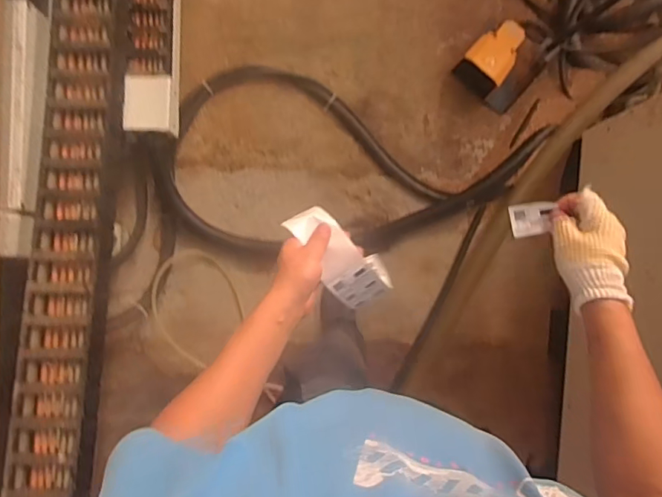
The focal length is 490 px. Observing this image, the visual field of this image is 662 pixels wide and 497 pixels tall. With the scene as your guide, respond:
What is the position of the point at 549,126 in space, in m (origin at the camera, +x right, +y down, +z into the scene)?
(0.661, -0.368, 1.481)

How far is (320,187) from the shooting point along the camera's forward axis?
1544 millimetres

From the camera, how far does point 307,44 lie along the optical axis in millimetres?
1530

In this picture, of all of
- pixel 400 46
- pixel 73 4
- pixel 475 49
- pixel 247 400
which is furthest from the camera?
pixel 400 46

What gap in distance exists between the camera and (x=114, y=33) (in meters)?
1.101

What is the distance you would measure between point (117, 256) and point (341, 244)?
1.054 meters

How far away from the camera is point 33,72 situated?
1.158 meters

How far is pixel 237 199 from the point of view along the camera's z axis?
1529 millimetres

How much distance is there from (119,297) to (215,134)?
0.580 m

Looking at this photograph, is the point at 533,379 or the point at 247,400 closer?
the point at 247,400

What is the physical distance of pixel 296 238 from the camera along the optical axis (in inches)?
24.54

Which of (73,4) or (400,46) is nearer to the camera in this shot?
(73,4)

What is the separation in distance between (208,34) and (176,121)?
12.38 inches

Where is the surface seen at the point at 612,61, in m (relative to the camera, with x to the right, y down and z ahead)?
(0.828, -0.550, 1.439)

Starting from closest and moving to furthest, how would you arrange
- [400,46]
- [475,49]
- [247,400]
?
1. [247,400]
2. [475,49]
3. [400,46]

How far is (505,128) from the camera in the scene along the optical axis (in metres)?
1.513

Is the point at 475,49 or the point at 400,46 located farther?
the point at 400,46

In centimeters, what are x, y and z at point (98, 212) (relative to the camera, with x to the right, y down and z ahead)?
(-49.8, -7.7, 106.6)

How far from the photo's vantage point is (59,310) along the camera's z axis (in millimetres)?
1026

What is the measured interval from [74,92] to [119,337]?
2.410ft

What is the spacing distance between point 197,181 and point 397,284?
69.4cm

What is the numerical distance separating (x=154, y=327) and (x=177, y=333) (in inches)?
2.80

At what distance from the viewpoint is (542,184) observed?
146.7 cm
